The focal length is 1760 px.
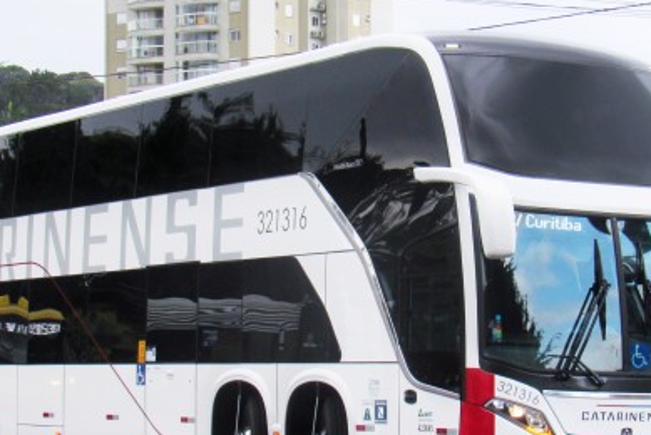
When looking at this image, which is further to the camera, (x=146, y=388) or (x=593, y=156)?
(x=146, y=388)

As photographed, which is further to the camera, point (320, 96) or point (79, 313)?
point (79, 313)

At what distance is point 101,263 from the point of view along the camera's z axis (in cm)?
1941

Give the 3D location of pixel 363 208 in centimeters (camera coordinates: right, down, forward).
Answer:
(34, -8, 1535)

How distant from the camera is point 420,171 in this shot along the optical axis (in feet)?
46.8

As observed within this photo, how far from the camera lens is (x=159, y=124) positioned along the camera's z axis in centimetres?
1856

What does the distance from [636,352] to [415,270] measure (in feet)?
6.36

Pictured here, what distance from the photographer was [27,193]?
2102cm

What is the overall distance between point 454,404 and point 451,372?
0.26 m

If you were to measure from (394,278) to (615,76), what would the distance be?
105 inches

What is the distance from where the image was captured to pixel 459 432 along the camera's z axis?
14.1m

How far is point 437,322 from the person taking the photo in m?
14.4

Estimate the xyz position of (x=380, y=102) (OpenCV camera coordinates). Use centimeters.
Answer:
(48, -100, 1533)

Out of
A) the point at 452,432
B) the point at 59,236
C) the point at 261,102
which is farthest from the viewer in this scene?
the point at 59,236

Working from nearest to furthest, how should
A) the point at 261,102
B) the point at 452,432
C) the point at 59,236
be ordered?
the point at 452,432
the point at 261,102
the point at 59,236

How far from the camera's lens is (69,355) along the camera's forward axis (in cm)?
2003

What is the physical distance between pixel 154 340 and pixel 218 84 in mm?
2802

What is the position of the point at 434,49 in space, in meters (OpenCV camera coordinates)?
(0.91, -1.40, 14.73)

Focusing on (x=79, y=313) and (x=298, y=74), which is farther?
(x=79, y=313)

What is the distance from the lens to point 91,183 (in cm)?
1975

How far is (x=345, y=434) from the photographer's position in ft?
50.6

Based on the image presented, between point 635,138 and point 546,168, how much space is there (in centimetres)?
107

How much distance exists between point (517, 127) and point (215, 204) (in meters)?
3.92
